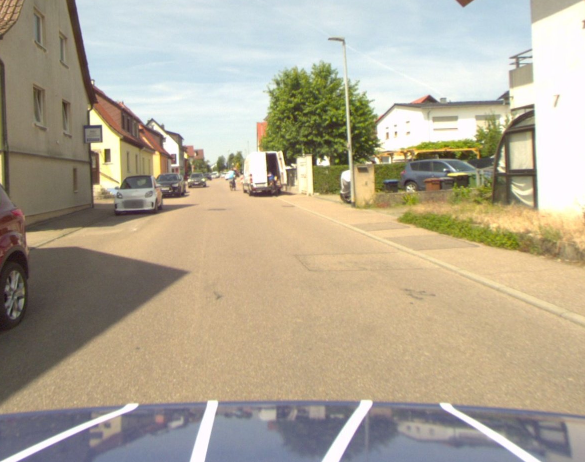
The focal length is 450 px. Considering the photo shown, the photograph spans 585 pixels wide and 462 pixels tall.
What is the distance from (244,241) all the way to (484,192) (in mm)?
6389

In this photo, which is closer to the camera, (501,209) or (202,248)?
(202,248)

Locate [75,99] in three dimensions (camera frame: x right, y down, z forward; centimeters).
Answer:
(-900, -536, 1705)

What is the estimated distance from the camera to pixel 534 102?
407 inches

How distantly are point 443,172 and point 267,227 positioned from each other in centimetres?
996

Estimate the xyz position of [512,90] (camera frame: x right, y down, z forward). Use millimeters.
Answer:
(4807, -3211, 10938)

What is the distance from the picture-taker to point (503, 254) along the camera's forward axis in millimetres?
8687

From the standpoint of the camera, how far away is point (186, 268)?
7739 millimetres

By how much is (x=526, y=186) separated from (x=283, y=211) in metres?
9.20

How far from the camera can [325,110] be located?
2791 centimetres

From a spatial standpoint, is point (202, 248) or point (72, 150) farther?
point (72, 150)

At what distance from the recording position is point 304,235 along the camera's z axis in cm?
1165

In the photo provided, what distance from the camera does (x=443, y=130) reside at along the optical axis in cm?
4497

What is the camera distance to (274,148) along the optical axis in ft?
100

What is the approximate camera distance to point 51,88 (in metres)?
14.3

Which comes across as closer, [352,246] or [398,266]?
[398,266]

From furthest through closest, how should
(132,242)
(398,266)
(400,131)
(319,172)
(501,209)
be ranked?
(400,131), (319,172), (501,209), (132,242), (398,266)

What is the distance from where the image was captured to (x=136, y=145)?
31327mm

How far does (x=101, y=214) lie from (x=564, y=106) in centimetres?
1552

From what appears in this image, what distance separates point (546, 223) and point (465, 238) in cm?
146

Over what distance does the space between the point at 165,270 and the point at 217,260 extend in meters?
1.13

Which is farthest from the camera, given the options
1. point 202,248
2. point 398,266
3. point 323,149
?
point 323,149

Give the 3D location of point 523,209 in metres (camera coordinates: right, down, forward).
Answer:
(4.97, -0.56, 11.19)
